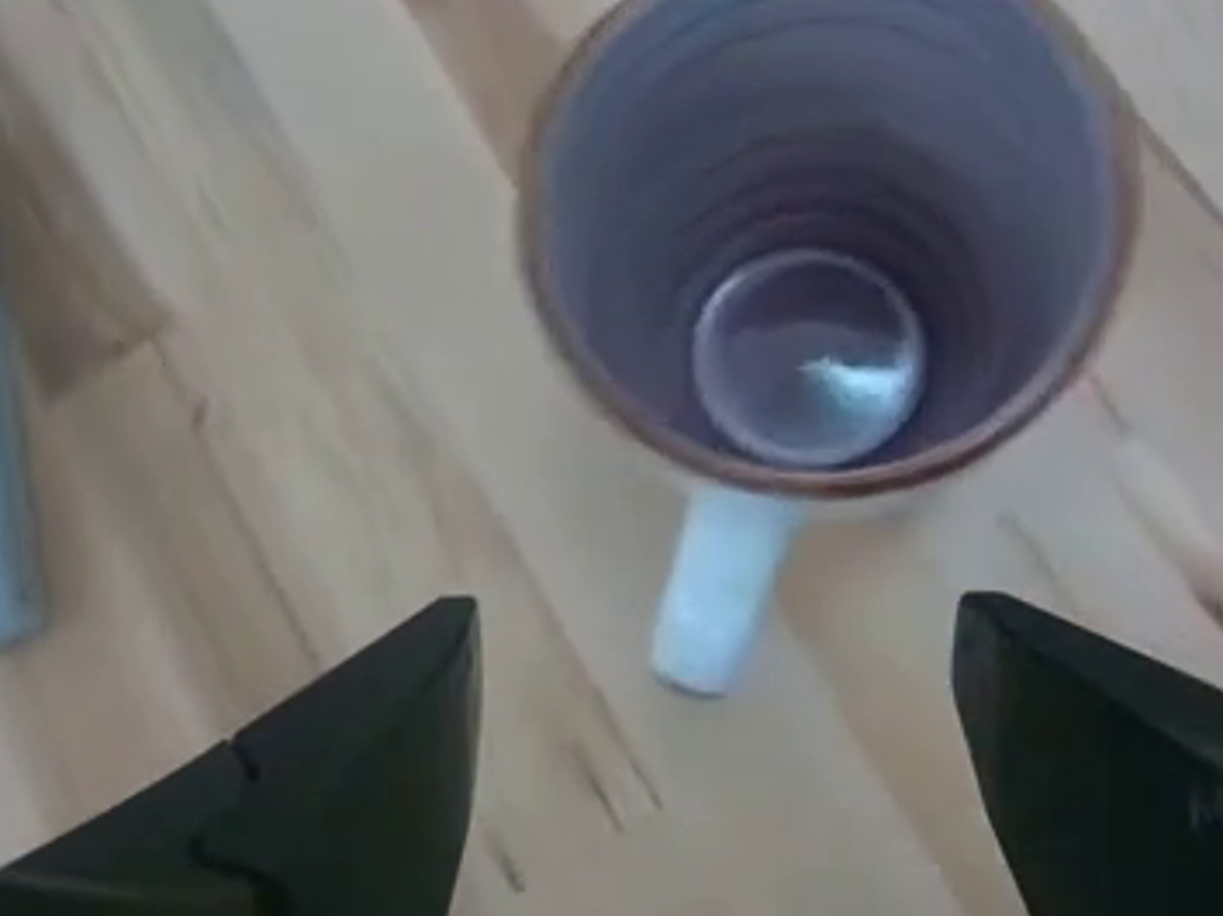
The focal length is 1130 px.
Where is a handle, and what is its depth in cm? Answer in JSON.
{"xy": [741, 527], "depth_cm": 16.6}
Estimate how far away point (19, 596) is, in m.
0.264
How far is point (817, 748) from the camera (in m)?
0.243
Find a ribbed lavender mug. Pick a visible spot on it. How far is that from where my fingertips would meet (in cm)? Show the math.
Where the fingertips would meet: pixel (719, 634), depth ≈ 10.9 cm
Ribbed lavender mug: pixel (827, 212), depth ≈ 23.5 cm
Forward = object depth - fingertip depth = 23.5 - 10.9 = 12.6 cm
Right of the fingertips ≈ 3.5 cm
Down from the fingertips ≈ -6.7 cm
Total distance = sqrt(forward^2 + right^2 + down^2) = sqrt(12.6^2 + 3.5^2 + (-6.7)^2) = 14.7 cm
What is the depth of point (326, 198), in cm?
28.5
